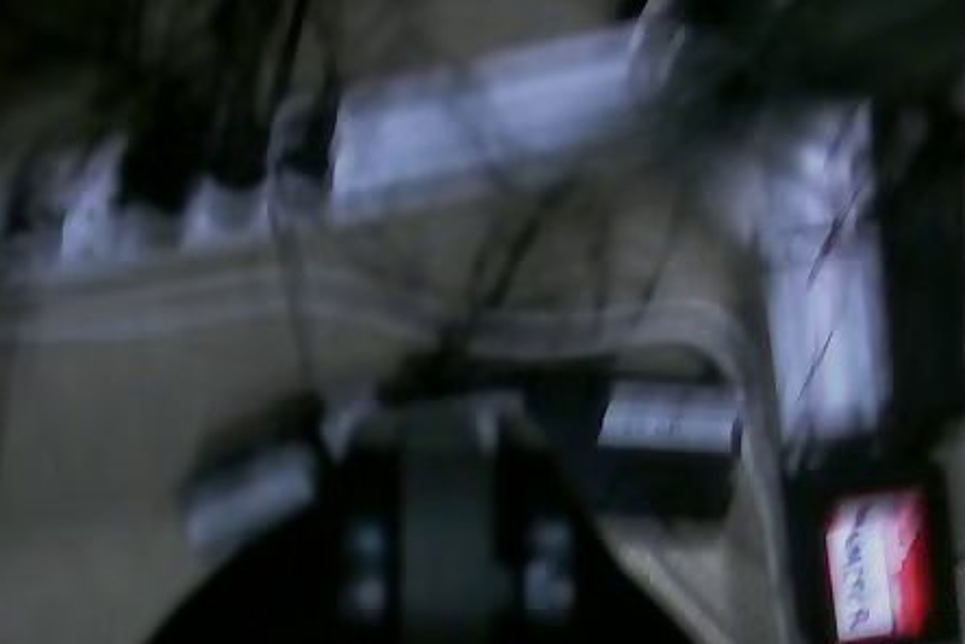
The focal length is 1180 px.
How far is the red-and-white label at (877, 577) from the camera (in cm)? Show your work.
Actual size ≈ 8.6 cm
Edge pixels: (872, 495), (882, 640)
Size in pixels = √((882 − 872)² + (640 − 495)²) = 145 px
Distance from the camera = focal length × actual size / size in pixels = 1180 × 8.6 / 145 = 70.0 cm
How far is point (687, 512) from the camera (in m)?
0.766
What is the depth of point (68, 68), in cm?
73.2
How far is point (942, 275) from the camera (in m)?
0.688
